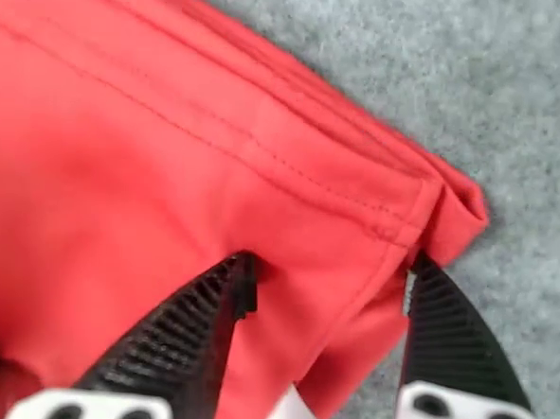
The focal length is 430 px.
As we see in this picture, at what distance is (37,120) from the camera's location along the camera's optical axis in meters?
0.14

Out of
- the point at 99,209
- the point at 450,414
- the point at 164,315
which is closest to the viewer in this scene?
the point at 450,414

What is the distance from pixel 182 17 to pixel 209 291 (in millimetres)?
78

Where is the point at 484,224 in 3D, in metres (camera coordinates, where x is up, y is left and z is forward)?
(-0.004, -0.055, 0.115)

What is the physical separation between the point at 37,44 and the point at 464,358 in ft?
0.49

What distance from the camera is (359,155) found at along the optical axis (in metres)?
0.12

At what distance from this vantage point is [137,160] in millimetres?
136

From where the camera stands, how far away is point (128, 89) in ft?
0.43

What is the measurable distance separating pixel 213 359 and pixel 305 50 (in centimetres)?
8.5

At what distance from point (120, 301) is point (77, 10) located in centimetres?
9.7

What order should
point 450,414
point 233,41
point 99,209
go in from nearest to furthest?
point 450,414 → point 233,41 → point 99,209

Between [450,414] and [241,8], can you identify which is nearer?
[450,414]

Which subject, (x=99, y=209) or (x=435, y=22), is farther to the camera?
(x=99, y=209)

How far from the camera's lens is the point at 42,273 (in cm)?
15.9

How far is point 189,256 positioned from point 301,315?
43 mm

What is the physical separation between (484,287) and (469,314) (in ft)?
0.10

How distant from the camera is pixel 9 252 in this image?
0.16 metres

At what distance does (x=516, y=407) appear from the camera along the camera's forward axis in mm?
76

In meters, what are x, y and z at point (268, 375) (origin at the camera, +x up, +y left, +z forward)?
(-0.054, 0.004, 0.141)

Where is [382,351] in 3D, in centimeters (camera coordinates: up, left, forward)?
(-4.4, -3.1, 13.3)

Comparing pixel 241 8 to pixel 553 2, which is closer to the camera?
pixel 553 2

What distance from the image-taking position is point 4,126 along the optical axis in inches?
5.78

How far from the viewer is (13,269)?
16.0 centimetres
